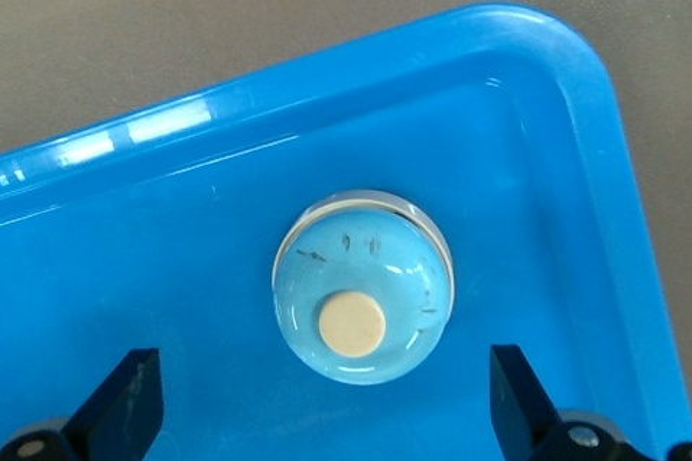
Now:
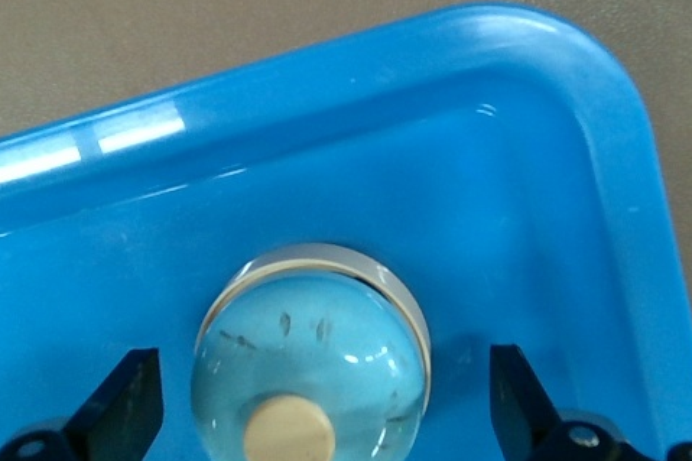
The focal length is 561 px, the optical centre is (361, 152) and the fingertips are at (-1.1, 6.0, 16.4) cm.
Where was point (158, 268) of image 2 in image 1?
[235, 214]
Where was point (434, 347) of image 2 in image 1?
[455, 268]
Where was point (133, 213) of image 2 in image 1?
[211, 172]
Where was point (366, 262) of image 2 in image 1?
[401, 202]
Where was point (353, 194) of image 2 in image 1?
[389, 151]
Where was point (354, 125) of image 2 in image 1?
[389, 97]
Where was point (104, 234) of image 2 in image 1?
[187, 190]
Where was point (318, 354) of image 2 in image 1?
[371, 263]
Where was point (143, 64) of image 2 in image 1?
[226, 54]
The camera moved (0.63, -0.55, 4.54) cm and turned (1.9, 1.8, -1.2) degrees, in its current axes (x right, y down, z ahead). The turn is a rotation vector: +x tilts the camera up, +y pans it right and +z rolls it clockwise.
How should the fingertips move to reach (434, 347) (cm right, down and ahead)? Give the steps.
Same point in image 1: (455, 268)
Lens distortion: small
Without the rotation = (455, 268) rotated by (-1.9, -1.8, 1.2) degrees = (435, 289)
Shift in y = 289 - 347 = -58 px
Pixels from centre = 289 - 152 = 137 px
Depth = (focal length · move down - pixels from centre · move ahead) / shift = (561 · (-0.55) - 137 · 4.54) / (-58) = (-308.55 - 621.98) / (-58) = -930.53 / (-58) = 16.0 cm
Right of the camera = (x - centre x) · depth / focal length = (434 - 361) · 16.0 / 561 = 2.1 cm
Down from the camera = (y - centre y) · depth / focal length = (347 - 152) · 16.0 / 561 = 5.6 cm
Offset = (right, down, depth) - fingertips = (2.1, 5.6, 16.0) - (-1.1, 6.0, 16.4) = (3.2, -0.4, -0.4) cm
Would the fingertips close on that exact spot? maybe
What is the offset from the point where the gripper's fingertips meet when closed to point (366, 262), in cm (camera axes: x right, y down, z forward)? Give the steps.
Same point in image 1: (401, 202)
Lens distortion: small
Without the rotation = (401, 202) rotated by (-1.9, -1.8, 1.2) degrees = (382, 221)
Shift in y = 221 - 262 = -41 px
Pixels from centre = 221 - 152 = 69 px
Depth = (focal length · move down - pixels from centre · move ahead) / shift = (561 · (-0.55) - 69 · 4.54) / (-41) = (-308.55 - 313.26) / (-41) = -621.81 / (-41) = 15.2 cm
Right of the camera = (x - centre x) · depth / focal length = (366 - 361) · 15.2 / 561 = 0.1 cm
Down from the camera = (y - centre y) · depth / focal length = (262 - 152) · 15.2 / 561 = 3.0 cm
Offset = (right, down, depth) - fingertips = (0.1, 3.0, 15.2) - (-1.1, 6.0, 16.4) = (1.2, -3.0, -1.2) cm
Would the fingertips close on that exact spot? no
